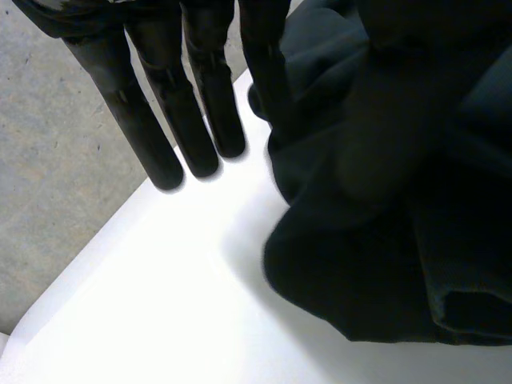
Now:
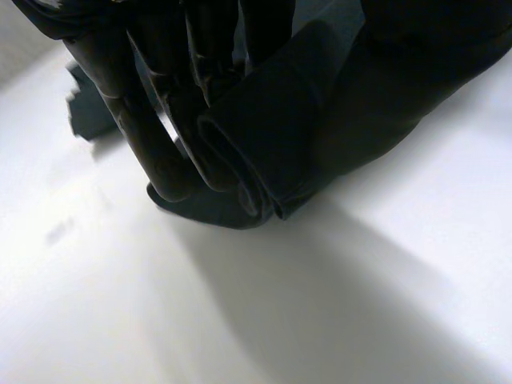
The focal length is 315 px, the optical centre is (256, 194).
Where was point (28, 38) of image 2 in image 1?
[116, 175]
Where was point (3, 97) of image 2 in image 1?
[95, 243]
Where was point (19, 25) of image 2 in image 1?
[108, 164]
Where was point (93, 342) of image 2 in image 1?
out of view
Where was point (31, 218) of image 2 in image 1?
out of view
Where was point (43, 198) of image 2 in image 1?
out of view
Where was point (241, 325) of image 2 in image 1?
out of view
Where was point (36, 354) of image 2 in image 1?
out of view
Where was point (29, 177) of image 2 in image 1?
out of view
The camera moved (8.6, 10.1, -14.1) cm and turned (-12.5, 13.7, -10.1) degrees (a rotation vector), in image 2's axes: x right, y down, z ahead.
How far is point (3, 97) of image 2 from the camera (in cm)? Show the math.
Match in image 1: (95, 243)
Lens distortion: small
Corrected for the turn = (95, 243) rotated by (12.5, -13.7, 10.1) degrees = (-16, 135)
Parallax in y = 135 - 97 = 38 px
Pixels from centre = 135 - 194 = -59 px
Depth = (focal length * move down - pixels from centre * move ahead) / parallax = (315 * 10.1 - (-59) * (-14.1)) / 38 = (3181.5 - 831.9) / 38 = 2349.6 / 38 = 61.8 cm
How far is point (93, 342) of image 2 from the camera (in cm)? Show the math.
Match in image 1: out of view, so can't triangulate
Depth by eye ~ 20.3 cm
